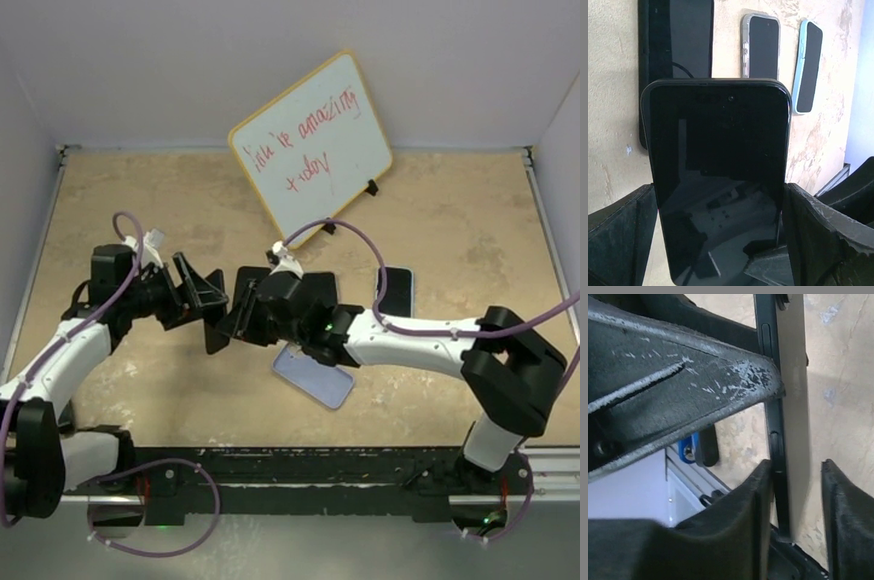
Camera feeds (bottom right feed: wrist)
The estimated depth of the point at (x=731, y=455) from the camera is 439 mm.
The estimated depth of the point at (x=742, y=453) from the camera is 415 mm.
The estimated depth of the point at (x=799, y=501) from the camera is 144 mm.
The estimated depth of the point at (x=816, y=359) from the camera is 271 mm.
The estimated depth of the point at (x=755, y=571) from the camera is 86 mm.
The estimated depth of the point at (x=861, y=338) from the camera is 226 mm.
